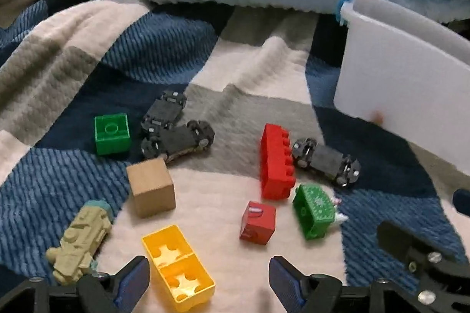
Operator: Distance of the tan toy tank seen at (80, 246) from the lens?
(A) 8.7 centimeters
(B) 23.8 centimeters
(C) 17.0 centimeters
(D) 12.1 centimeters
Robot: C
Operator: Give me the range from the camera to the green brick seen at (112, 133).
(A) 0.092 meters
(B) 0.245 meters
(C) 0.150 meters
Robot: B
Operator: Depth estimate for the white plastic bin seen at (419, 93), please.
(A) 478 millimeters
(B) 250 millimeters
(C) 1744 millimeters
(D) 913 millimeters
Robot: B
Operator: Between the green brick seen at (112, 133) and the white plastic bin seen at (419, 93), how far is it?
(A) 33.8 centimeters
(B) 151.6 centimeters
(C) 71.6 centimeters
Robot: A
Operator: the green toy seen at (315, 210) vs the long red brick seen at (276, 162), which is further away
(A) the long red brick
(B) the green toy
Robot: A
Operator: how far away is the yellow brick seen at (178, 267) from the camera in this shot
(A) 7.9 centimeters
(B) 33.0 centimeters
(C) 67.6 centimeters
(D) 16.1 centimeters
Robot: D
